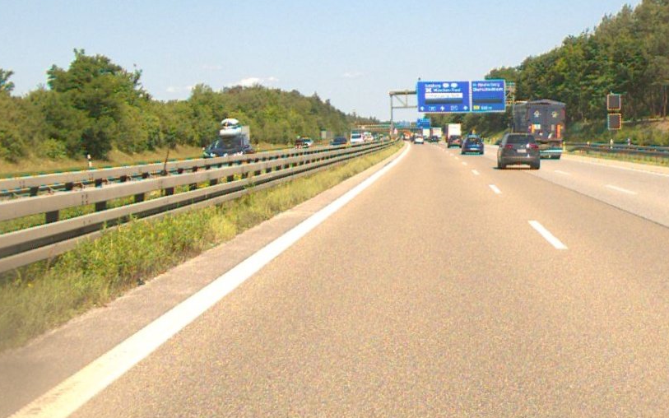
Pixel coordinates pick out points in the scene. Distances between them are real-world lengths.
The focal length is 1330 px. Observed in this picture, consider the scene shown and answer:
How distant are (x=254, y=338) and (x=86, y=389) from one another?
2.16m

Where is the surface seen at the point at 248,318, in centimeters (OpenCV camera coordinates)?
(-68, 85, 1097)

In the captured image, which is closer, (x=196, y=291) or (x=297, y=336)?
(x=297, y=336)

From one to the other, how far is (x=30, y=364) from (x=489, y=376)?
3.02 metres

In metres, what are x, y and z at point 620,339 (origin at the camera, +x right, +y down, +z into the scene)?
(2.14, 0.93, 9.84)

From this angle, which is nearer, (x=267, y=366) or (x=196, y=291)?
(x=267, y=366)

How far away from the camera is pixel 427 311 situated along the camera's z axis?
11433 millimetres

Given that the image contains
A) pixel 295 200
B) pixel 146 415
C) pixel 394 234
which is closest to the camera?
pixel 146 415

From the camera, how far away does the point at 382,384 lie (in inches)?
319

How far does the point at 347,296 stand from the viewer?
41.0ft

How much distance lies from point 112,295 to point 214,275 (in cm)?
214

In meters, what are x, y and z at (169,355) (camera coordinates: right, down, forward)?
(-1.11, 0.95, 9.32)

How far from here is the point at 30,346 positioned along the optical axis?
9798 mm

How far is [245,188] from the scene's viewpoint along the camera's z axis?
83.0 feet

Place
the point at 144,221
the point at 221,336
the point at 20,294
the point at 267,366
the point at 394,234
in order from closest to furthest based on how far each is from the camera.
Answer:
the point at 267,366, the point at 221,336, the point at 20,294, the point at 144,221, the point at 394,234

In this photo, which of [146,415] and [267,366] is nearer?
[146,415]

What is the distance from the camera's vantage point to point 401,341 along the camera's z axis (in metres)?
9.84

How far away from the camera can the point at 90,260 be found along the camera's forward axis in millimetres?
12815

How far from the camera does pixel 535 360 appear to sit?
894 centimetres

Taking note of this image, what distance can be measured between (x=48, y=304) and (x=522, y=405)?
445 centimetres

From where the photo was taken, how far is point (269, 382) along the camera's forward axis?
8251 mm

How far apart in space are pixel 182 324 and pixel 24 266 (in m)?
2.48

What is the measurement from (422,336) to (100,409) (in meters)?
3.29
